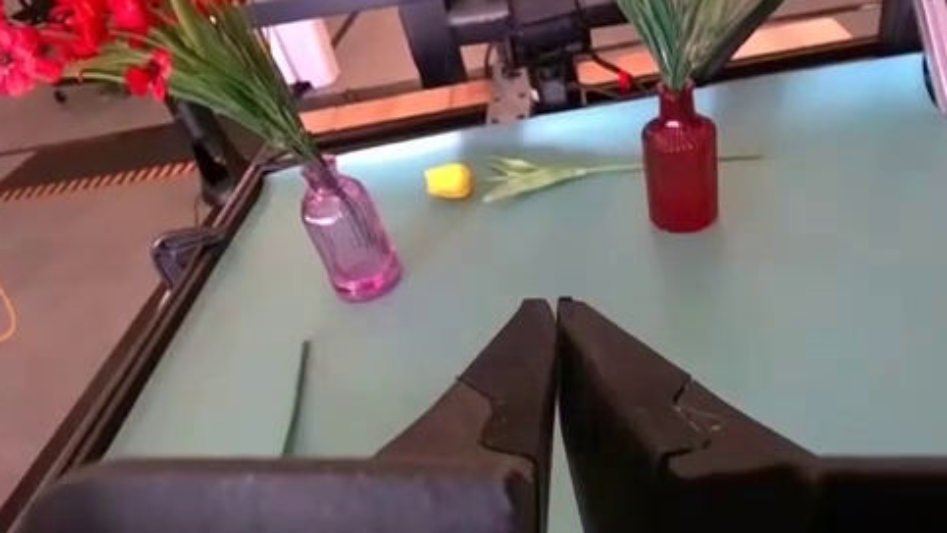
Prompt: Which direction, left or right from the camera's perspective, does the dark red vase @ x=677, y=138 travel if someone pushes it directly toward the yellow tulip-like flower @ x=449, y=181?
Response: left

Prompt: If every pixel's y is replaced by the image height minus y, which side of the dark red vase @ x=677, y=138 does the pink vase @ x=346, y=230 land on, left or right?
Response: left

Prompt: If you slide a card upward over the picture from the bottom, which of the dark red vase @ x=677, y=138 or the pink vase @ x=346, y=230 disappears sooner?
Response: the pink vase

